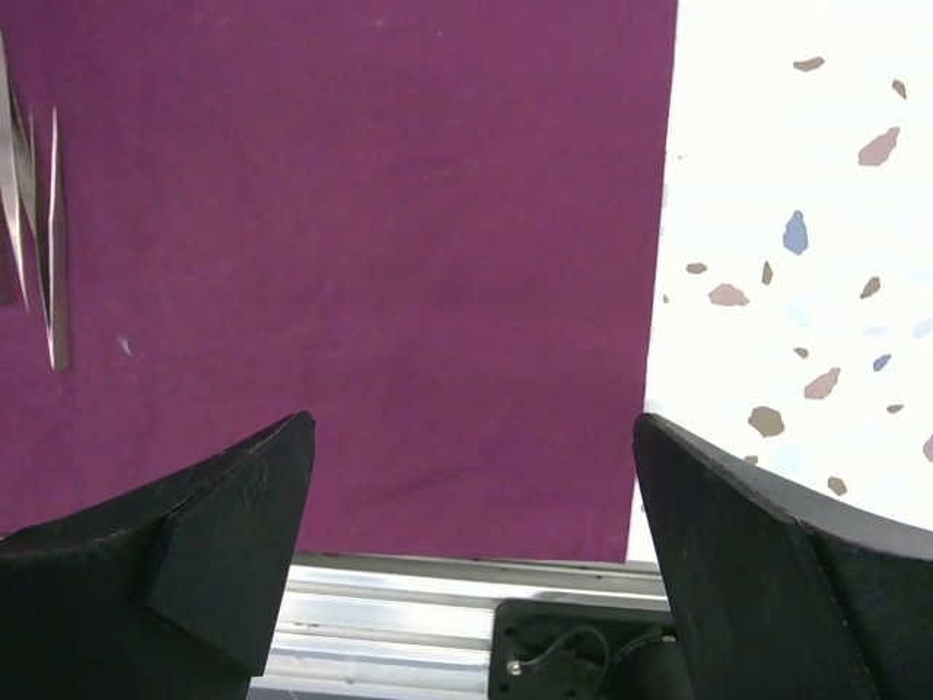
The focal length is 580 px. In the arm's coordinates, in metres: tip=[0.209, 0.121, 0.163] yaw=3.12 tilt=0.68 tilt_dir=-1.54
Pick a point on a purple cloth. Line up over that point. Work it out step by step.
Purple cloth: at (368, 215)
Where the gripper would land: (487, 336)
Gap right in the image ≈ -0.059 m
Gap up in the image ≈ 0.062 m
Image right, in the arm's axes = (cos(yaw), sin(yaw)) = (cos(3.12), sin(3.12)) = (-1.000, 0.022)
Image up, in the arm's axes = (-sin(yaw), cos(yaw)) = (-0.022, -1.000)
Move = gap right × image right + gap up × image up = -0.059 × (-1.000, 0.022) + 0.062 × (-0.022, -1.000) = (0.058, -0.063) m
Goal = tip + move = (0.209, 0.121) + (0.058, -0.063) = (0.267, 0.058) m
Distance to move = √(0.058² + (-0.063)²) = 0.086 m
Lined up before the move (within 0.02 m)? 0.086 ≥ 0.02, so no
